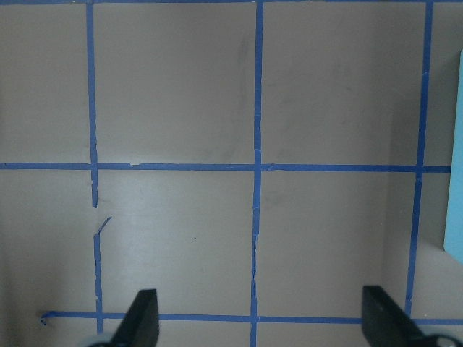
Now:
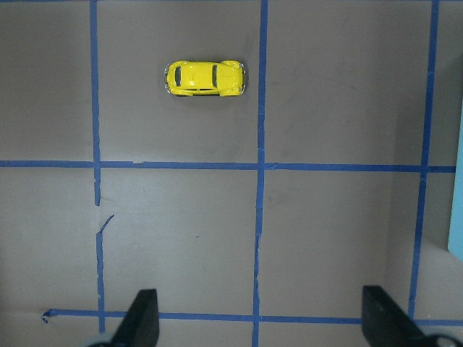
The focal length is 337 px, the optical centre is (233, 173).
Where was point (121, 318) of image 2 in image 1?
[119, 319]
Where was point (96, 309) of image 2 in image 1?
[94, 310]
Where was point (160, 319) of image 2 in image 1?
[160, 320]
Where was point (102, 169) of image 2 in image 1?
[99, 171]
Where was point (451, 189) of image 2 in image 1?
[447, 189]
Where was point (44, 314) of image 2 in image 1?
[42, 316]
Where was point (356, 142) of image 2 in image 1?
[352, 143]
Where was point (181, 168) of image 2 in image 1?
[178, 170]
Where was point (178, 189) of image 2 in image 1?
[175, 190]
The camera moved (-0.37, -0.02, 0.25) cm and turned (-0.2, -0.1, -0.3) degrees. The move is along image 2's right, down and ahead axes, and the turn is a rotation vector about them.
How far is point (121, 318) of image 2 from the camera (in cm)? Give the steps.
Same point in image 1: (119, 319)
Lens distortion: small
Without the rotation = (119, 319) rotated by (0.2, 0.1, 0.3) degrees = (119, 317)
Shift in x = 119 - 121 = -2 px, too small to triangulate
Estimated depth: about 53.8 cm
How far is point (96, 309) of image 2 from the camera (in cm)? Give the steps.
Same point in image 1: (94, 310)
Lens distortion: small
Without the rotation = (94, 310) rotated by (0.2, 0.1, 0.3) degrees = (94, 308)
Shift in x = 94 - 96 = -2 px, too small to triangulate
Estimated depth: about 53.8 cm
